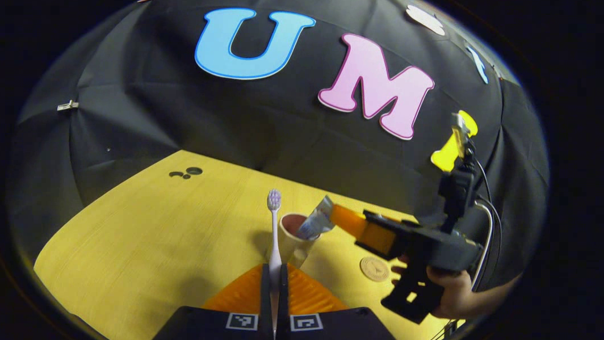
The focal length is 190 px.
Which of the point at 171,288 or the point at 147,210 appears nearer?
the point at 171,288

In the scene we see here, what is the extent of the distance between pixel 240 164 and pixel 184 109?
0.294m

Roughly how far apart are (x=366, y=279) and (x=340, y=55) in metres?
0.639

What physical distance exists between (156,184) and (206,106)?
0.996 ft

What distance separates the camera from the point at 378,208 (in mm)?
685

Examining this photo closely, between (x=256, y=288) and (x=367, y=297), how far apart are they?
1.035 feet

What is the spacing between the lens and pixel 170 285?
0.161m

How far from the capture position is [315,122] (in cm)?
52.4

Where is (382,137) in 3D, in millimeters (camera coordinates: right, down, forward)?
(262, -125, 544)

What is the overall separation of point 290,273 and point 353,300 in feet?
0.858

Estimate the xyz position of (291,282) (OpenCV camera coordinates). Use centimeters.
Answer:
(-0.4, 8.2, 9.7)

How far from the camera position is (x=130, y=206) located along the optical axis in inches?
10.02

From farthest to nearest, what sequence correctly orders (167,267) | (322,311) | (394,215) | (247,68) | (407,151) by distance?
(394,215) > (407,151) > (247,68) > (167,267) > (322,311)

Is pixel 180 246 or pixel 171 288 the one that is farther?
pixel 180 246

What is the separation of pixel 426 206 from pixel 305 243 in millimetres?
753

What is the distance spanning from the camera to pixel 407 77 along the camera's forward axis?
43.5cm

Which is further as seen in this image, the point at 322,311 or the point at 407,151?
the point at 407,151

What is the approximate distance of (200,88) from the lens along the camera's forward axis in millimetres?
438

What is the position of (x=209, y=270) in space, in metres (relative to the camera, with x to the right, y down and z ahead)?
(-0.145, 0.184, 0.224)

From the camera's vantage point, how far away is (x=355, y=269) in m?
0.336

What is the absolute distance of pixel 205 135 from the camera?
53.2 centimetres

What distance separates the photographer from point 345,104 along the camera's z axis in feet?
1.606

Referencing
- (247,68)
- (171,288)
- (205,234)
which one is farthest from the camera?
(247,68)
